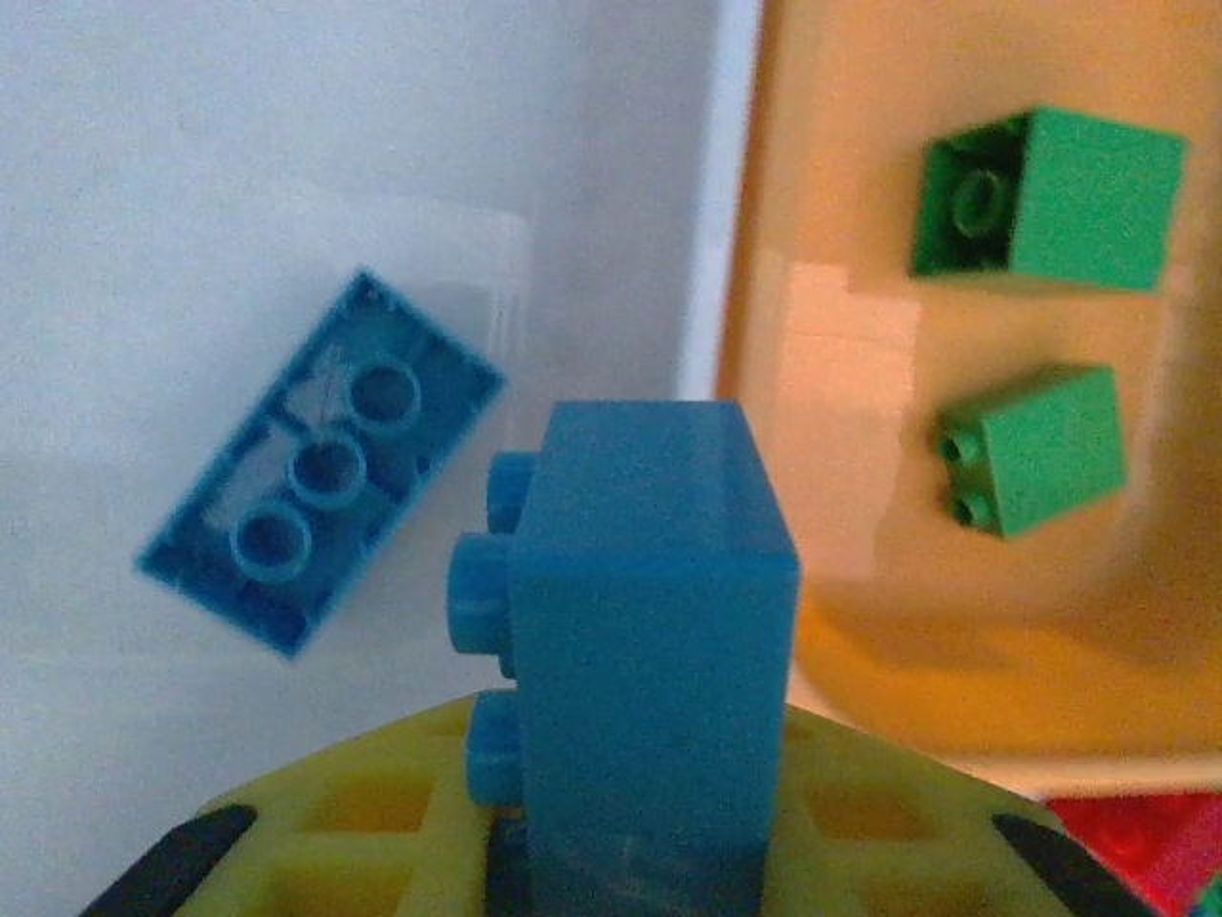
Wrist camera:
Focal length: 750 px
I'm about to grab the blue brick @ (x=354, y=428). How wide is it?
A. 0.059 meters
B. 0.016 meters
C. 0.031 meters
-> C
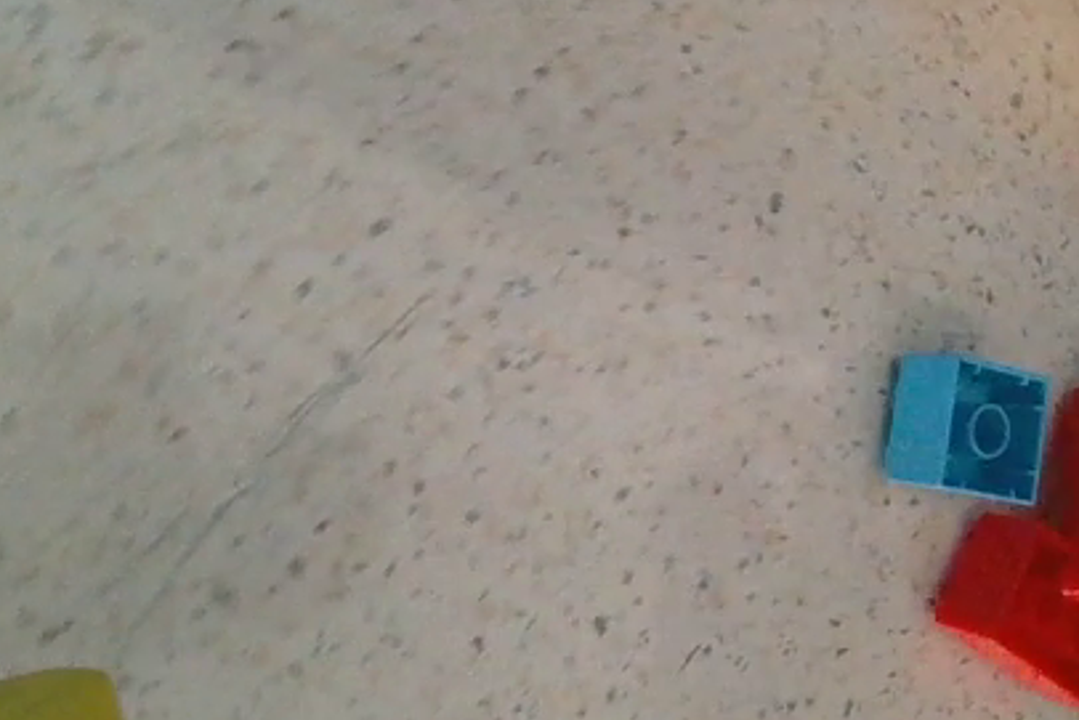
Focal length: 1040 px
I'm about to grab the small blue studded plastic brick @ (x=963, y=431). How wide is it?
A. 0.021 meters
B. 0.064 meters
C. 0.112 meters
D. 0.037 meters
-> D
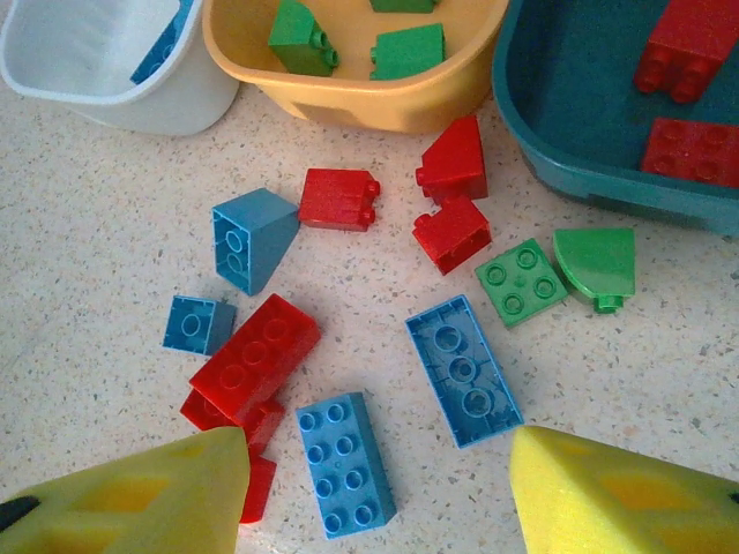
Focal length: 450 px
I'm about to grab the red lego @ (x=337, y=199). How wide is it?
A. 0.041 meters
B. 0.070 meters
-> A
